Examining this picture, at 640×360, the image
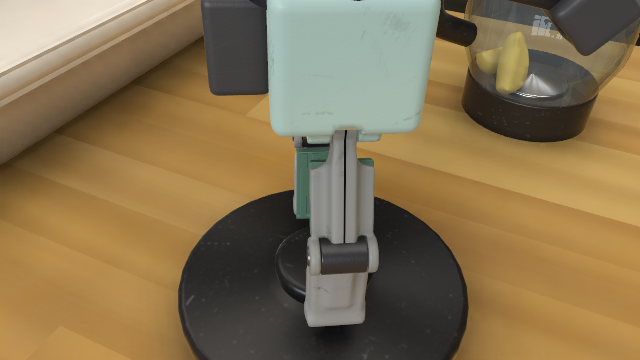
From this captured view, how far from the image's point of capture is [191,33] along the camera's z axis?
0.535 metres

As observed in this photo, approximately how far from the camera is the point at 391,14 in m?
0.161

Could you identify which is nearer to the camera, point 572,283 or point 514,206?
point 572,283

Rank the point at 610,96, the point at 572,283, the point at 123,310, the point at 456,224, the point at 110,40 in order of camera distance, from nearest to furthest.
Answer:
the point at 123,310, the point at 572,283, the point at 456,224, the point at 110,40, the point at 610,96

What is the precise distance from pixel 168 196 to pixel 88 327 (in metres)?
0.107

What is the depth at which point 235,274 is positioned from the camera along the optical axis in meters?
0.280

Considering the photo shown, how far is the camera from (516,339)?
284 millimetres

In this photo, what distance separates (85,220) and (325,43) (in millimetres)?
243

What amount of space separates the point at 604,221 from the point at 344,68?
26.5cm

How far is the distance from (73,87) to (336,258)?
30.1 cm

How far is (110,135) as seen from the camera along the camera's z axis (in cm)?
41.9

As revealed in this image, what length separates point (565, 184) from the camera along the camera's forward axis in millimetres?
388

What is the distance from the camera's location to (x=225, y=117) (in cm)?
44.4

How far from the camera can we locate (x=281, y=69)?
0.554 feet

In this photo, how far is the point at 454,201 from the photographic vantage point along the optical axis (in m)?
0.370

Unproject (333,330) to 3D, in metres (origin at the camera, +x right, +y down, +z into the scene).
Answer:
(0.006, 0.070, 0.255)

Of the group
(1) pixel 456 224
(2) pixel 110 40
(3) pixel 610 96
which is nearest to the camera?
(1) pixel 456 224

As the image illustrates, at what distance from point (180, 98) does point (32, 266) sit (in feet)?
0.648

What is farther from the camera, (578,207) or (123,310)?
(578,207)

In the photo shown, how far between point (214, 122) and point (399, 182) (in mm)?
157

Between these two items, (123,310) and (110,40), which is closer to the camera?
(123,310)

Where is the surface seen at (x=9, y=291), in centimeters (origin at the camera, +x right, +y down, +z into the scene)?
(-16.9, 6.1, 29.9)

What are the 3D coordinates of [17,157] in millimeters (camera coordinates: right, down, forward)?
(-217, -16, 394)
